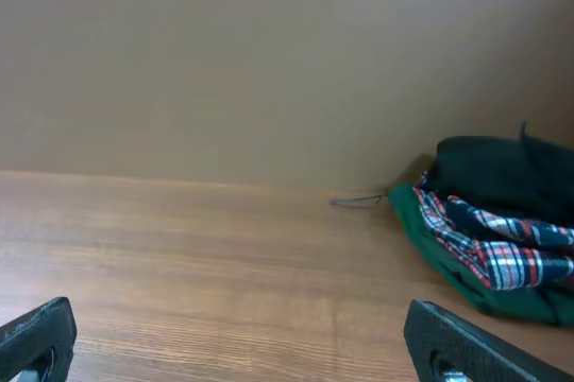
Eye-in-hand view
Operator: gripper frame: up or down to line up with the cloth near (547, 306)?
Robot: down
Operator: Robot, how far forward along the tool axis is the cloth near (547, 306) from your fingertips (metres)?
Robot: 0.184
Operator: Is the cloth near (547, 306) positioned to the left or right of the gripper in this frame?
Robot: right
